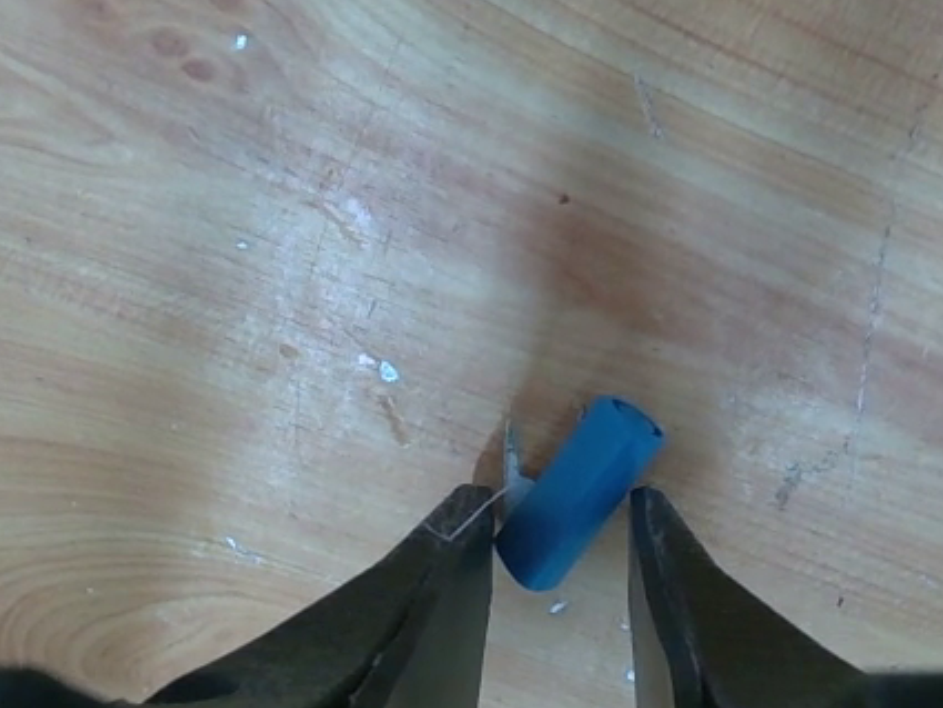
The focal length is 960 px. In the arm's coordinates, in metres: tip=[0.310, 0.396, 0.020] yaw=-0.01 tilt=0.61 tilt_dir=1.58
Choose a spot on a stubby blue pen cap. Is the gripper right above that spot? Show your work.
Stubby blue pen cap: pixel (580, 493)
Spot straight below the gripper: (561, 514)
Offset right in the image ~ 0.003 m
Offset up in the image ~ 0.005 m
Image right, in the arm's axes = (cos(yaw), sin(yaw)) = (cos(-0.01), sin(-0.01)) = (1.000, -0.010)
Image up, in the arm's axes = (-sin(yaw), cos(yaw)) = (0.010, 1.000)
Move = offset right * image right + offset up * image up = 0.003 * (1.000, -0.010) + 0.005 * (0.010, 1.000) = (0.003, 0.005) m
New position = tip + move = (0.310, 0.396) + (0.003, 0.005) = (0.313, 0.401) m
Length of the move = sqrt(0.003**2 + 0.005**2) = 0.006 m
Lined up (within 0.02 m)? 0.006 < 0.02, so yes
